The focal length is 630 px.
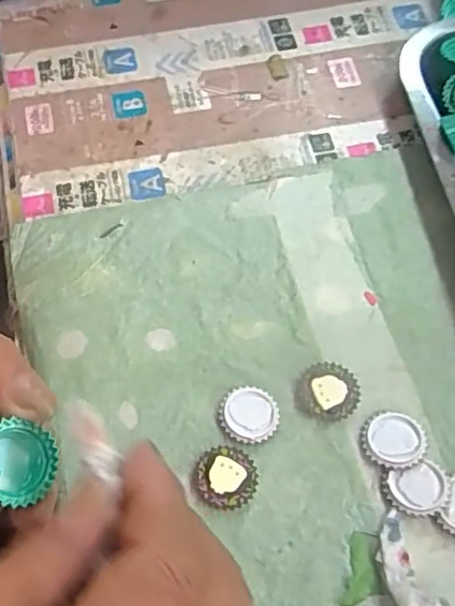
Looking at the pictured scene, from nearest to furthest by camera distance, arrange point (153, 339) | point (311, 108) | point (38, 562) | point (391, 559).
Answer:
point (38, 562)
point (391, 559)
point (153, 339)
point (311, 108)

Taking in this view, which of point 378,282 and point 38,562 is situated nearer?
point 38,562

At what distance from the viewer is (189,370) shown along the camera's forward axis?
0.313 meters

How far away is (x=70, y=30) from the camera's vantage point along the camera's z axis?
0.408 m

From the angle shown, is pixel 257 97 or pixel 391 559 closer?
pixel 391 559

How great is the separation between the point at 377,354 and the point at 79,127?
213 mm

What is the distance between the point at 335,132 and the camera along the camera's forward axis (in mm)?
386

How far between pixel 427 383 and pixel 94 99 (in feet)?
0.820

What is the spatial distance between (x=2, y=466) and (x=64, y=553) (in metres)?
0.070

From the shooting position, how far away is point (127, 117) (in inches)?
14.95

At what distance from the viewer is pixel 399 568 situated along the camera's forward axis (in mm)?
274

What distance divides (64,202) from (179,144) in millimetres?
76

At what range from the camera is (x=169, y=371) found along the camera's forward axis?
0.312m

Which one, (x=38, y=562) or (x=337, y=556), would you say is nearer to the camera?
(x=38, y=562)

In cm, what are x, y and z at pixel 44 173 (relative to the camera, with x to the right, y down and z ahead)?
(-10.5, -7.4, 35.6)

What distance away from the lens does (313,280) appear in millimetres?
341

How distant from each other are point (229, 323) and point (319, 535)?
4.34 inches

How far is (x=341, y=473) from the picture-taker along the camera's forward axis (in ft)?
0.972

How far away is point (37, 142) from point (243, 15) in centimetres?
16.3

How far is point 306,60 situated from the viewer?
0.411 meters

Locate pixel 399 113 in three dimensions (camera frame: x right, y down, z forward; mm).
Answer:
(100, -111, 396)

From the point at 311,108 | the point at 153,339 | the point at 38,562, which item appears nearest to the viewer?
the point at 38,562

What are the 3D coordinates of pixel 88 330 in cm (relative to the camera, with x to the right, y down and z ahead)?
(-7.1, 1.4, 31.4)
